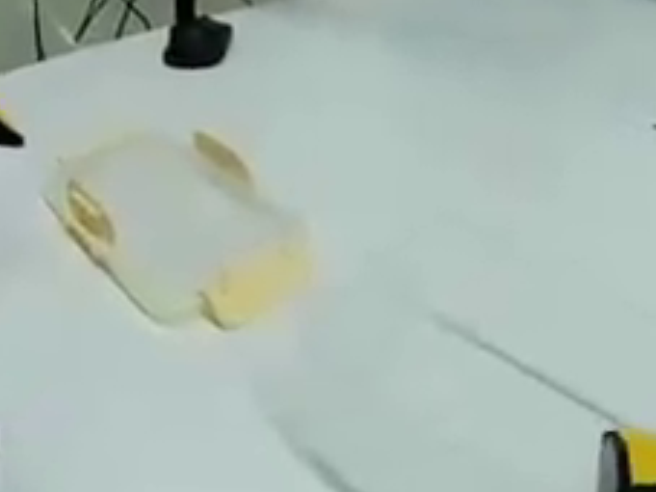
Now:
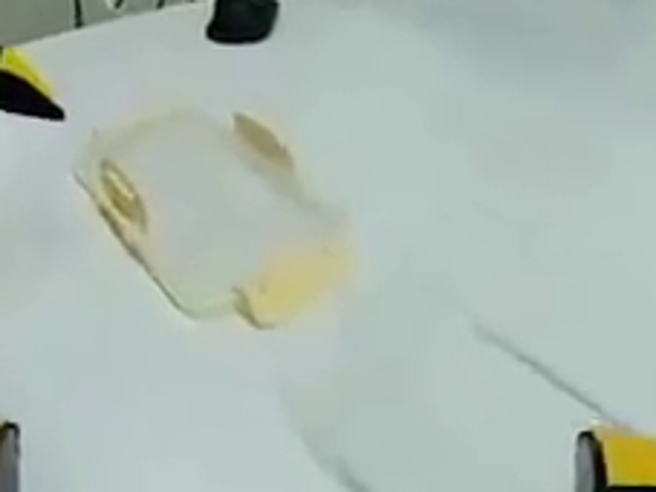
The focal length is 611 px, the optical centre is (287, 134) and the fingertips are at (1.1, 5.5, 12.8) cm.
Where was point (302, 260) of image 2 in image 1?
[261, 262]
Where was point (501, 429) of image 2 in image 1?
[470, 415]
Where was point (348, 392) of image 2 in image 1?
[313, 385]
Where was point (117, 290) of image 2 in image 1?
[86, 301]
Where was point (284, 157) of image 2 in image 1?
[241, 169]
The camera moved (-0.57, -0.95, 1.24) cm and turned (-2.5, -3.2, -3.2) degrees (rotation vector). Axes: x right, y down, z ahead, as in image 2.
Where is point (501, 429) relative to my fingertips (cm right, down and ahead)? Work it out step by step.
Same point in image 1: (470, 415)
Lens distortion: too large to triangulate
Depth ≈ 22.9 cm
Right of the camera ≈ 9.2 cm
Down from the camera ≈ 12.7 cm
Offset = (right, down, depth) − fingertips = (9.2, 12.7, 22.9) − (1.1, 5.5, 12.8) = (8.1, 7.2, 10.1) cm
Would the fingertips close on that exact spot? no
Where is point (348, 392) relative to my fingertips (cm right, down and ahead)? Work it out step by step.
Same point in image 1: (313, 385)
Lens distortion: large, but it mostly cancels out here
Corrected for the turn = (313, 385) rotated by (2.5, 3.2, 3.2) degrees = (333, 357)
Shift in y = 357 − 392 = -35 px
Pixels from centre = 357 − 134 = 223 px
Depth = (focal length × move down − pixels from centre × move ahead) ÷ shift = (611 × (-0.95) − 223 × 1.24) ÷ (-35) = (-580.45 − 276.52) ÷ (-35) = -856.97 ÷ (-35) = 24.5 cm
Right of the camera ≈ 2.6 cm
Down from the camera ≈ 11.1 cm
Offset = (right, down, depth) − fingertips = (2.6, 11.1, 24.5) − (1.1, 5.5, 12.8) = (1.5, 5.6, 11.7) cm
Would the fingertips close on that exact spot? no
